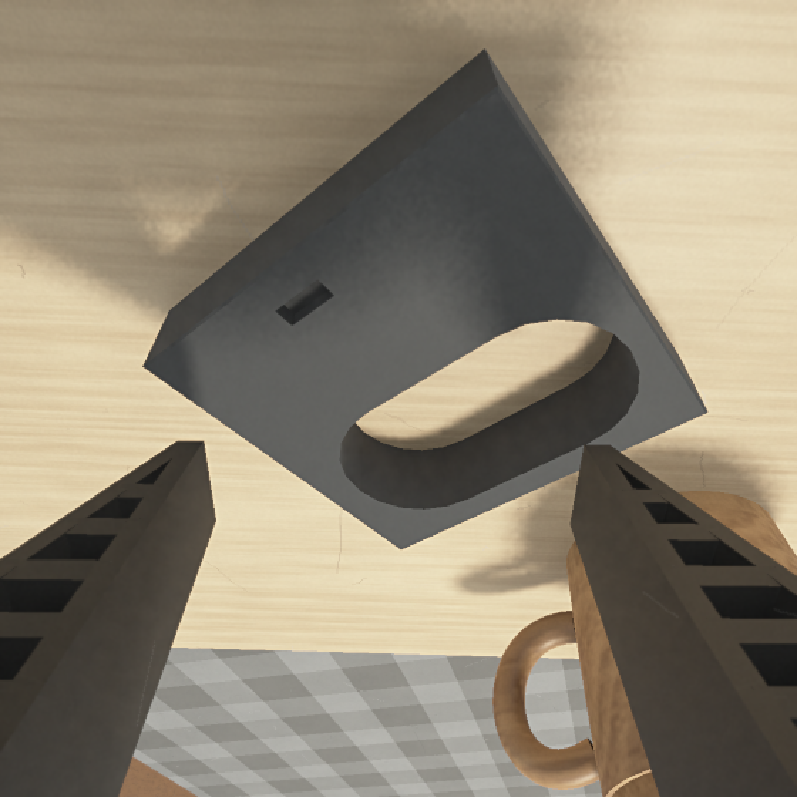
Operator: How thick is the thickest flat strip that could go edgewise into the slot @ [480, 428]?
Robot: 37 mm
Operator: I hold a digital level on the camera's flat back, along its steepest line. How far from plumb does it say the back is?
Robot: 47 degrees
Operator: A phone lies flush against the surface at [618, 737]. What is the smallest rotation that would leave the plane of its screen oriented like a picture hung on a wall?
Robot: 1 degree
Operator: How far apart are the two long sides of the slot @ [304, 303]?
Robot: 4 mm
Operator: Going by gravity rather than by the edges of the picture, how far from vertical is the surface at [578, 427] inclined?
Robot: 0 degrees
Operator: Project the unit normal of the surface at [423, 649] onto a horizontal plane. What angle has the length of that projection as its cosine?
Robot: 85 degrees
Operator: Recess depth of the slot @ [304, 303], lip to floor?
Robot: 4 mm
